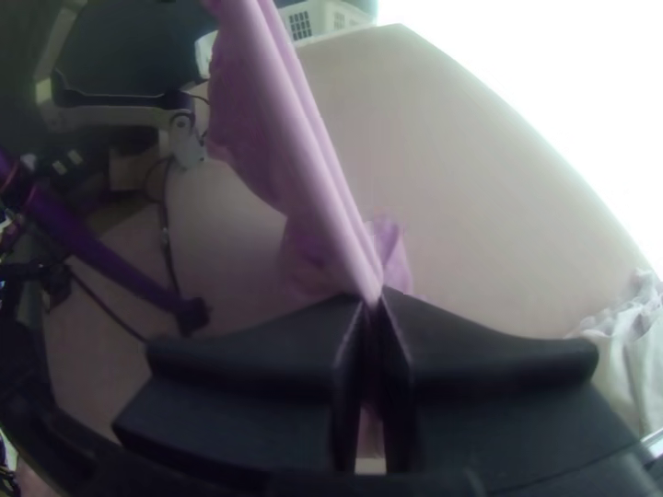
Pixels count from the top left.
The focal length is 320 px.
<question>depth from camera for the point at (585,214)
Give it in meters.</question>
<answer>0.434 m or so.</answer>
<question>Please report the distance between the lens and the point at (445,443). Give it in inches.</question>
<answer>The camera is 1.3 in from the point at (445,443).</answer>
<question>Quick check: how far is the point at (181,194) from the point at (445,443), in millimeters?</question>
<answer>The distance is about 617 mm.</answer>
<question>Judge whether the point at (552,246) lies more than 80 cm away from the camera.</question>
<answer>no</answer>
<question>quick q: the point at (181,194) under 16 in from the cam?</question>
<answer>no</answer>
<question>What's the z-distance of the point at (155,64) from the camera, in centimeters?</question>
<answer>The point at (155,64) sits about 111.9 cm away.</answer>
